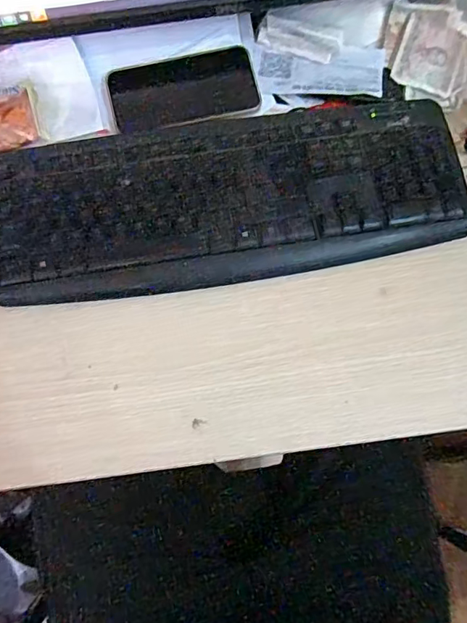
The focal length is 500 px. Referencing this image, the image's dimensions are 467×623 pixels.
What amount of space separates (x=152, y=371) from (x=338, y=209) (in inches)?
8.93

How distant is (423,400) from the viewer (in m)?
0.453

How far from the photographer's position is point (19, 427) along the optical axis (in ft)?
1.377

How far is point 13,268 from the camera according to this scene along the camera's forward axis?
42.9 cm

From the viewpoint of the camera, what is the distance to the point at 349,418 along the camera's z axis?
44.6 cm

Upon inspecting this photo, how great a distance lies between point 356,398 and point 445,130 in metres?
0.280

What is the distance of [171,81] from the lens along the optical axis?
0.489 metres

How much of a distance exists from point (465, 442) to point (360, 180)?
1.773 feet

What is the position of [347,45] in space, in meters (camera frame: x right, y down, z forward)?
(0.118, -0.276, 0.510)

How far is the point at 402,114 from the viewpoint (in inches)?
19.49

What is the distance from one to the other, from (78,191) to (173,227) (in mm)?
94

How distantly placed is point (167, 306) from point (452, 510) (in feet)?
1.965

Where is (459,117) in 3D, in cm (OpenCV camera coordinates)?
(23.1, -19.9, 51.5)

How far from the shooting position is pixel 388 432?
445 millimetres

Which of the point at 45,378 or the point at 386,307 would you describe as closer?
the point at 45,378

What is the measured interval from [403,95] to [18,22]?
14.79 inches

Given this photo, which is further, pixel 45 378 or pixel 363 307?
pixel 363 307

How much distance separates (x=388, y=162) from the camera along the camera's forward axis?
1.571ft

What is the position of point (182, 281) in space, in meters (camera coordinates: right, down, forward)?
(-0.048, -0.029, 0.458)

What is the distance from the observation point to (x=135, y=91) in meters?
0.482
